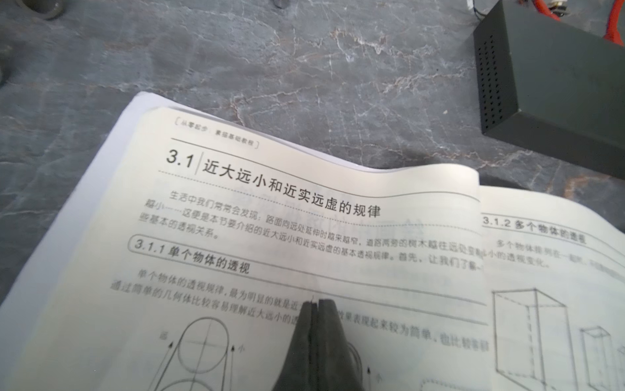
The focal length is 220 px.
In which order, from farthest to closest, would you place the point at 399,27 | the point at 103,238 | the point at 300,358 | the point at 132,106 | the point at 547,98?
1. the point at 399,27
2. the point at 547,98
3. the point at 132,106
4. the point at 103,238
5. the point at 300,358

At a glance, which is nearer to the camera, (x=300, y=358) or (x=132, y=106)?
(x=300, y=358)

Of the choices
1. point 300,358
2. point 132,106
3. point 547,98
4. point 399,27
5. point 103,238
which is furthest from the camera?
point 399,27

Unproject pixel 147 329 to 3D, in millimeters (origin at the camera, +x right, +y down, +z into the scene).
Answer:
(-63, 48, 87)

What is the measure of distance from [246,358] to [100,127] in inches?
4.80

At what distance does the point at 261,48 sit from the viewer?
140mm

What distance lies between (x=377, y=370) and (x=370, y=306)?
0.022 m

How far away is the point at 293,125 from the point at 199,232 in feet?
0.237

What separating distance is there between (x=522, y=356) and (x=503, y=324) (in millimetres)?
14

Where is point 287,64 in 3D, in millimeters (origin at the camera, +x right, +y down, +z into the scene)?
(-16, -79, 141)

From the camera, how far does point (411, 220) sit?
0.104m

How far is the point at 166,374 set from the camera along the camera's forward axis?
0.085m

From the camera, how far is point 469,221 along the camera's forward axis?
99 mm

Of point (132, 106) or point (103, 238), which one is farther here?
point (132, 106)

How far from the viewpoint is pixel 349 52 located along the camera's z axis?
15.3 cm

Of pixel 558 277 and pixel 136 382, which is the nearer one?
pixel 136 382

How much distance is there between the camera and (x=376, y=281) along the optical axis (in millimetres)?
101

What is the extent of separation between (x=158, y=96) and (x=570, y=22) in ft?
1.220

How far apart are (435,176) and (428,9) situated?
160mm

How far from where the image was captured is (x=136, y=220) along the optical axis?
98mm

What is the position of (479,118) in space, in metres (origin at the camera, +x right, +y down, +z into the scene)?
(0.119, -0.052, 0.156)

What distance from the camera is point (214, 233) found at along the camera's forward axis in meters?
0.101

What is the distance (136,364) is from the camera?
0.277 feet
